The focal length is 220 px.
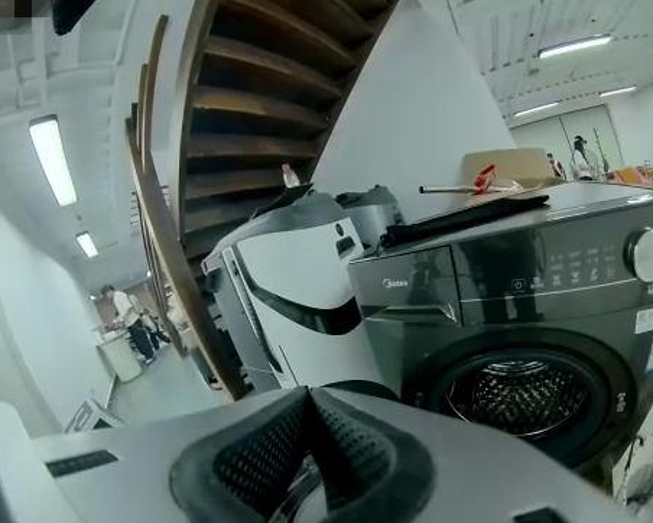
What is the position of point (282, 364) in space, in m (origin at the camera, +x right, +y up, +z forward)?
(-0.178, -0.426, 0.829)

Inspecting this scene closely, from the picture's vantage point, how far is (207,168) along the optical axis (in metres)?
1.287

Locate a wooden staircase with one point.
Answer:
(262, 67)

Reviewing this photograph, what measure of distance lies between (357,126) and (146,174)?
170.8 cm

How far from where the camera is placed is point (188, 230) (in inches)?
54.83

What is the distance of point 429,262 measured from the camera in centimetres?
34.1

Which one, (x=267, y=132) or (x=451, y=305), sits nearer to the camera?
(x=451, y=305)

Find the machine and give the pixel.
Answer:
[520,298]

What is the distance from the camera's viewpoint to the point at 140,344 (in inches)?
120.00

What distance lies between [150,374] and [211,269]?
3289 millimetres

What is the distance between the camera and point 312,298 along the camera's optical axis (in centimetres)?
73.4

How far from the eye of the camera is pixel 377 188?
4.911 feet

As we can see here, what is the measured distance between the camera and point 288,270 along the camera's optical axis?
0.737 m

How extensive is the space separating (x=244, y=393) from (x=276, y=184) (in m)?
1.832

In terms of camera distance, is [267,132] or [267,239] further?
[267,132]

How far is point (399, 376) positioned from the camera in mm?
455

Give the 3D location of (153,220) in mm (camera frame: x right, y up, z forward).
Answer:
(-1216, 316, 1281)

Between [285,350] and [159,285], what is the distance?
88.25 inches

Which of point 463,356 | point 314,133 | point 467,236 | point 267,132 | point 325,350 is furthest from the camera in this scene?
point 314,133
